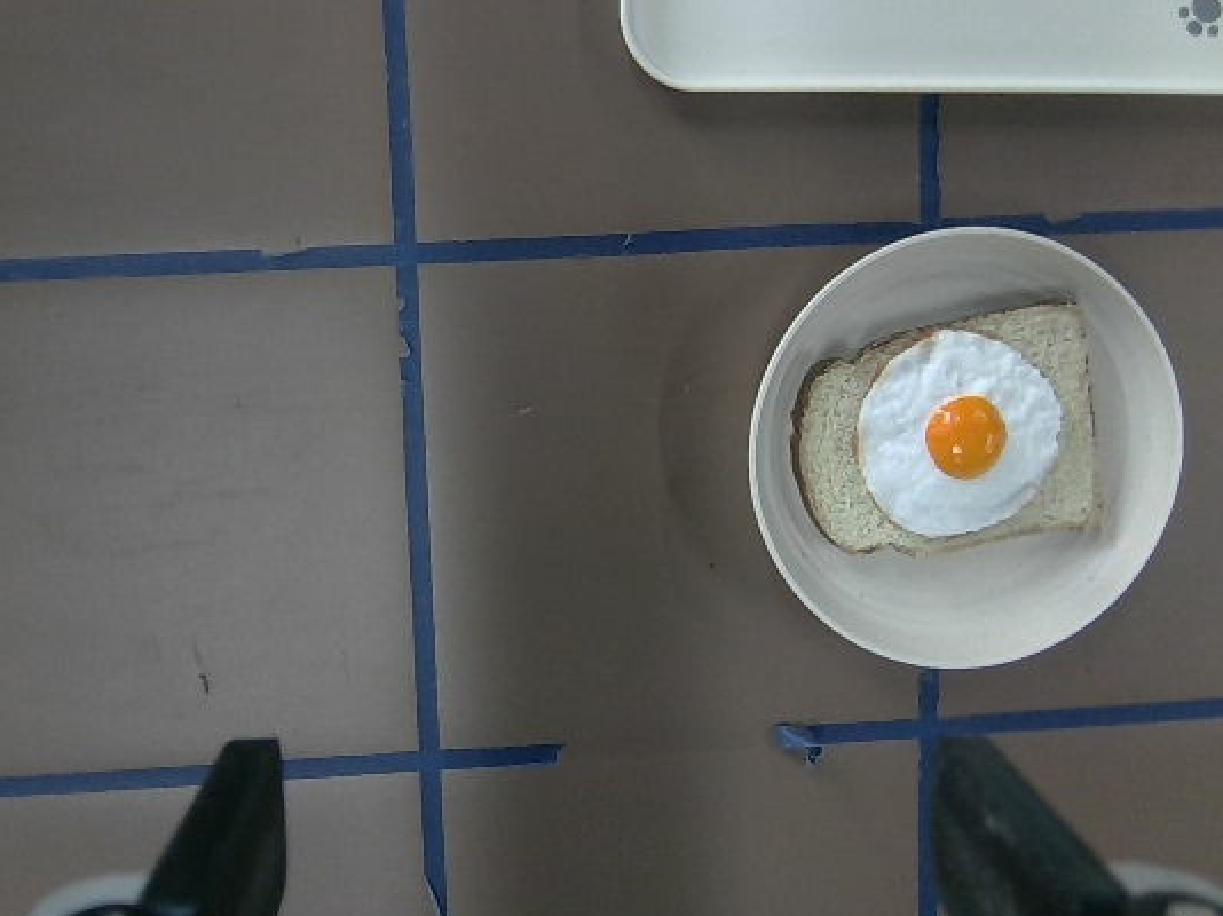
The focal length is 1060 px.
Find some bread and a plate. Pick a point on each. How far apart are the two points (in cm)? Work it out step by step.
Bread: pixel (1045, 333), depth ≈ 47.6 cm
Plate: pixel (990, 603), depth ≈ 49.8 cm
Difference in the image plane ≈ 12.7 cm
Depth difference = 49.8 - 47.6 = 2.2 cm
Total distance = √(difference in the image plane² + depth difference²) = √(12.7² + 2.2²) = 12.9 cm
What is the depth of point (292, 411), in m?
0.484
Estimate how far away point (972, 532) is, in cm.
47.9
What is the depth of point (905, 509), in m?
0.476
